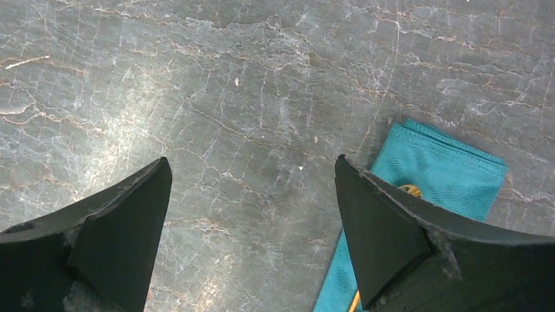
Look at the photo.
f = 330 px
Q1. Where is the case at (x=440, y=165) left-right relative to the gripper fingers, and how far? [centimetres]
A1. 13.2 centimetres right, approximately.

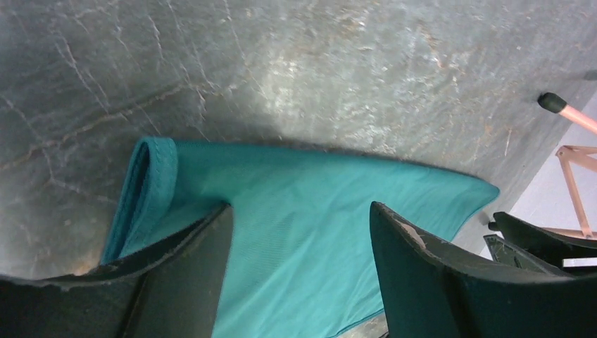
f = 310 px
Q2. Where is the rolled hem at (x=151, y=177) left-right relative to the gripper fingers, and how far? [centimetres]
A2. 5.3 centimetres left, approximately.

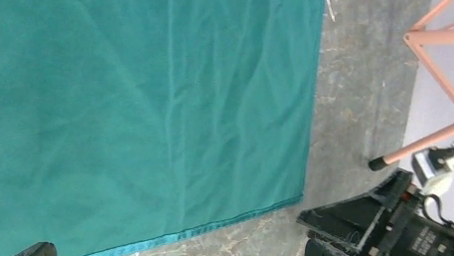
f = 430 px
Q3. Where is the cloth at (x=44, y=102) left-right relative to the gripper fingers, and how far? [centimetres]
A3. 8.7 centimetres left, approximately.

